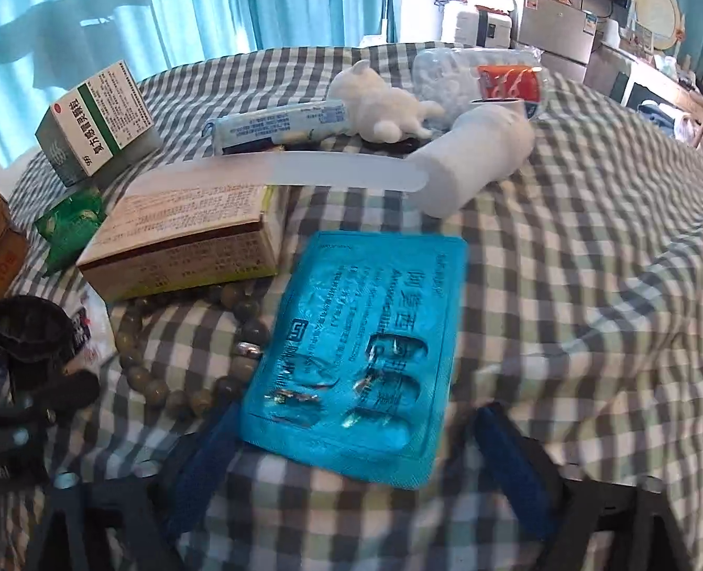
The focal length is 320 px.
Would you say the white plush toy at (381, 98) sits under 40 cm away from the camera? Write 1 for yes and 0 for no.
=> 1
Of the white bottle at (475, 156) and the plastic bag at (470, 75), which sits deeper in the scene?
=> The plastic bag
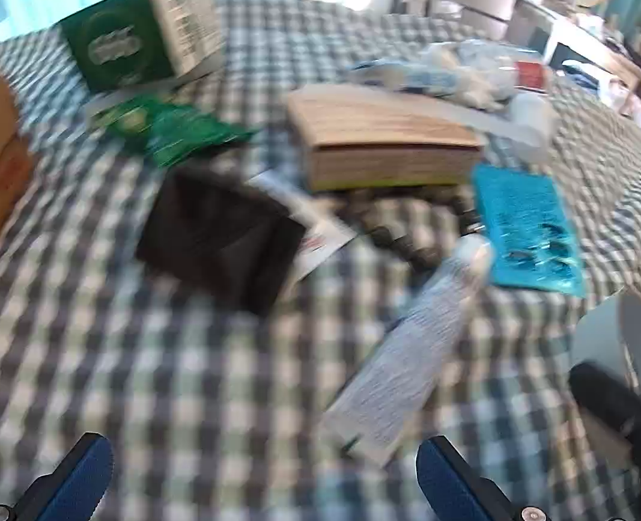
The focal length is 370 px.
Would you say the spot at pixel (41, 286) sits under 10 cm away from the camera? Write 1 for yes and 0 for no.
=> 0
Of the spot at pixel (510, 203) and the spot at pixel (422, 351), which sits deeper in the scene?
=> The spot at pixel (510, 203)
